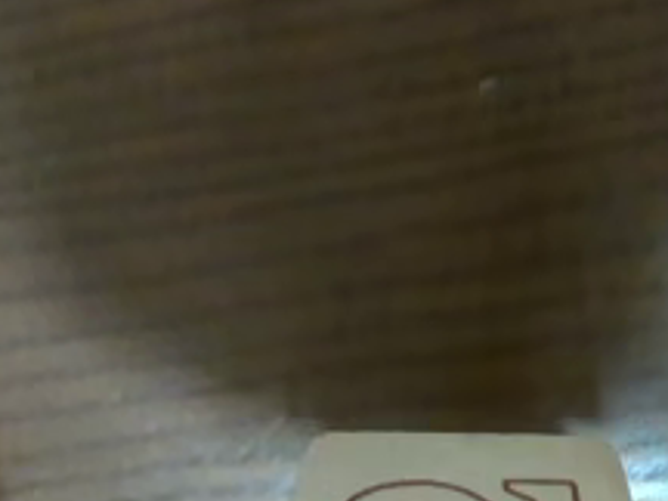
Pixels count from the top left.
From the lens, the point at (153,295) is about 4.7 inches away.
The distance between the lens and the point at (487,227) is 4.4 inches.
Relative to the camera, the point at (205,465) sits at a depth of 4.9 inches.
